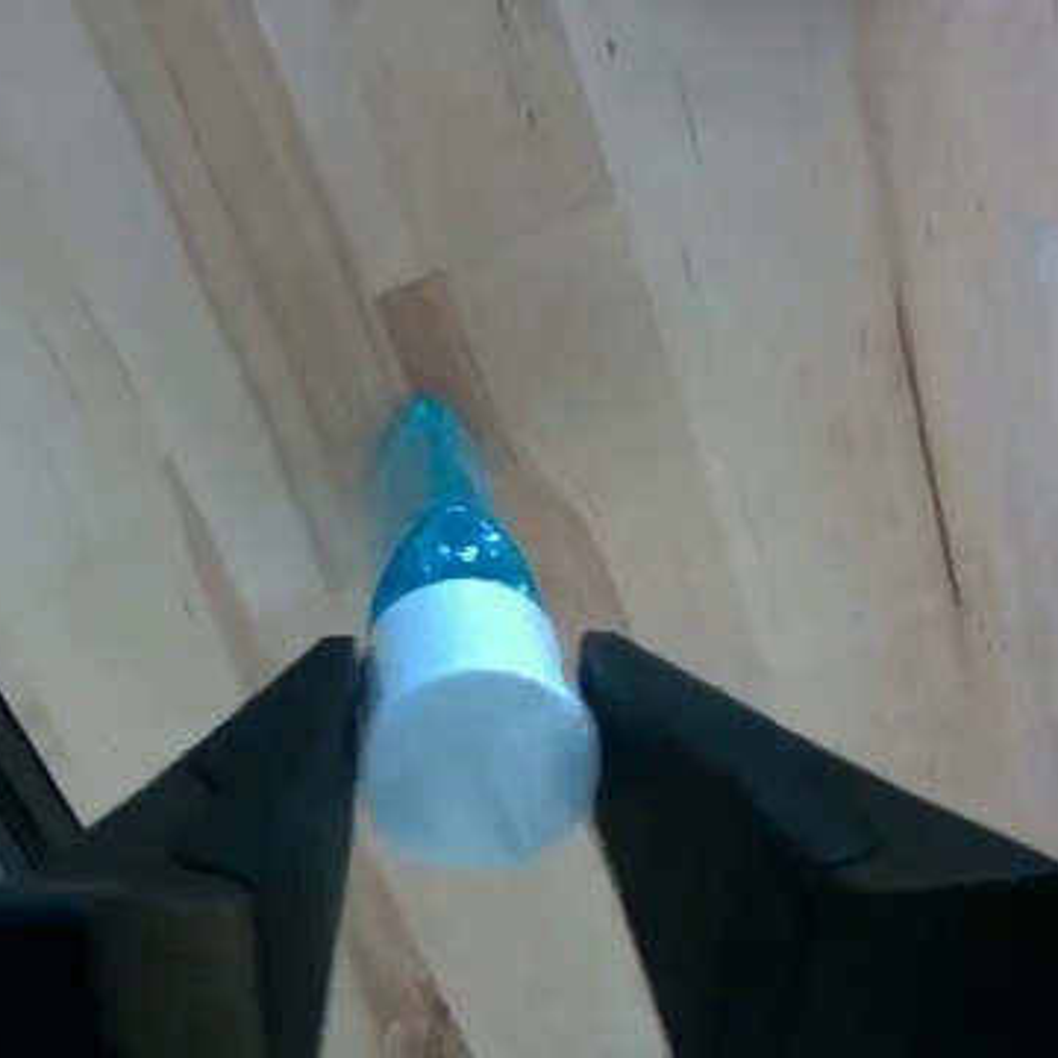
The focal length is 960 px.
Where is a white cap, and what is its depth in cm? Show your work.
Location: (480, 730)
Edge pixels: (481, 583), (481, 865)
Apparent size = 865 - 583 = 282 px
Real size: about 2.8 cm
Distance = focal length * real size / apparent size = 960 * 2.8 / 282 = 9.5 cm
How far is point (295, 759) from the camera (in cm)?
7.3
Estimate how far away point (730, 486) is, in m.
0.175
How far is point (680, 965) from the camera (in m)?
0.080
